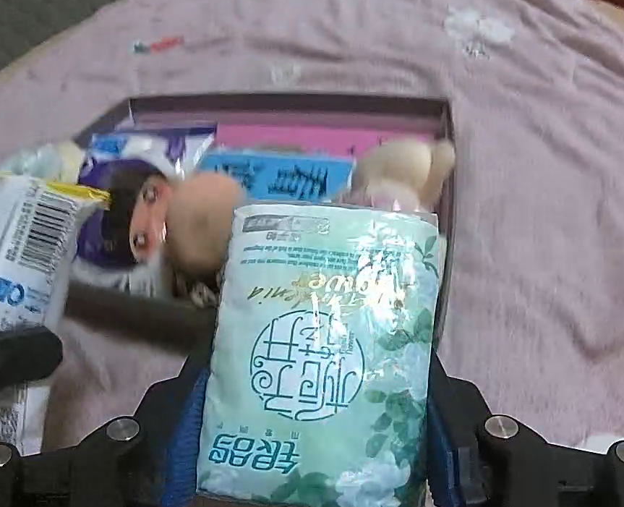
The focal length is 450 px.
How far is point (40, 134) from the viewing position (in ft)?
1.305

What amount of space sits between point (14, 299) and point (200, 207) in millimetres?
90

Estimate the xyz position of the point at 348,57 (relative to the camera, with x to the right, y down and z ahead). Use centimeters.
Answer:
(3.9, -20.7, 44.0)

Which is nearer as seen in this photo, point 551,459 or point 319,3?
point 551,459

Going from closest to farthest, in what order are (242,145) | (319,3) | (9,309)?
(9,309), (242,145), (319,3)

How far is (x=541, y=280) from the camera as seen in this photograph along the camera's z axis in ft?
0.728

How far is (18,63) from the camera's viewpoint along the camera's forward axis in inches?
23.65

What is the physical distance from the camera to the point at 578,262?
229 millimetres

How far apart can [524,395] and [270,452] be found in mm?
137

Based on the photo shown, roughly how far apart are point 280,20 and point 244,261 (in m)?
0.546

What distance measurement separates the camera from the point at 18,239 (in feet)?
0.444

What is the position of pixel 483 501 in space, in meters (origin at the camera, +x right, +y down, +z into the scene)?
(0.030, 0.044, 0.066)

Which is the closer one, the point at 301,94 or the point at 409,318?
the point at 409,318

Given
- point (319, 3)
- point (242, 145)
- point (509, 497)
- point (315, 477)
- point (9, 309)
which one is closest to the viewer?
point (509, 497)

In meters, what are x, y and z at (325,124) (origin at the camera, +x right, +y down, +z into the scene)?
(0.011, -0.106, 0.358)

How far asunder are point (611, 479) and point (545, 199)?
242mm

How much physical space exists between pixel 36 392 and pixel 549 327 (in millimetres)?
228

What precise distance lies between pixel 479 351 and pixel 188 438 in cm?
15.1

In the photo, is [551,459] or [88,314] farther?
[88,314]

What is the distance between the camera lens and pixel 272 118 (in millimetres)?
369

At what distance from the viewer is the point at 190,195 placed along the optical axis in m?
0.196

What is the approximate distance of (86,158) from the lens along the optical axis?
21.5 cm

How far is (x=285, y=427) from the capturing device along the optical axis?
0.291 ft
